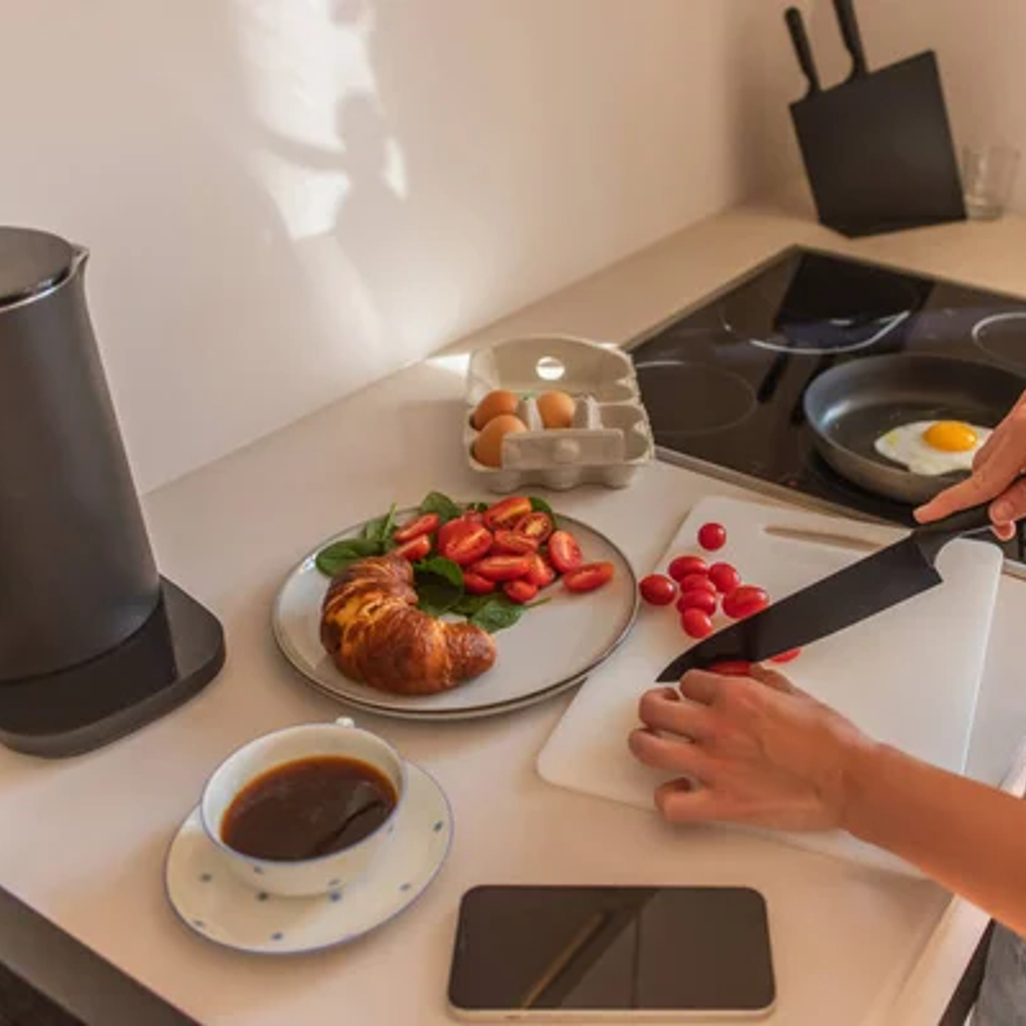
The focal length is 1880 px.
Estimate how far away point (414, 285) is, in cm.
146.3
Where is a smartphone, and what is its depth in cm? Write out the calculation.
Pixel: (611, 955)
Opposite edges: (455, 955), (768, 955)
Apparent size = 768 - 455 = 313 px
Actual size ≈ 16.1 cm
Distance = focal length × actual size / apparent size = 1880 × 16.1 / 313 = 96.7 cm
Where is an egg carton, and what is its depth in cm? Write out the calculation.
Pixel: (593, 416)
Opposite edges: (468, 386), (652, 445)
Apparent size = √((652 - 468)² + (445 - 386)²) = 193 px
Actual size ≈ 13.9 cm
Distance = focal length × actual size / apparent size = 1880 × 13.9 / 193 = 135.4 cm
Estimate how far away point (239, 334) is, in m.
1.32
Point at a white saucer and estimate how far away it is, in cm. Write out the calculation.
Pixel: (319, 914)
Opposite edges: (178, 916), (447, 852)
Apparent size = √((447 - 178)² + (916 - 852)²) = 277 px
Actual size ≈ 14.4 cm
Distance = focal length × actual size / apparent size = 1880 × 14.4 / 277 = 97.7 cm
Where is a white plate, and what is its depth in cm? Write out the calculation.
Pixel: (519, 647)
Opposite edges: (285, 655), (629, 629)
Apparent size = √((629 - 285)² + (655 - 629)²) = 345 px
Actual size ≈ 21.0 cm
Distance = focal length × actual size / apparent size = 1880 × 21.0 / 345 = 114.4 cm
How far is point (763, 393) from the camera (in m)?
1.48
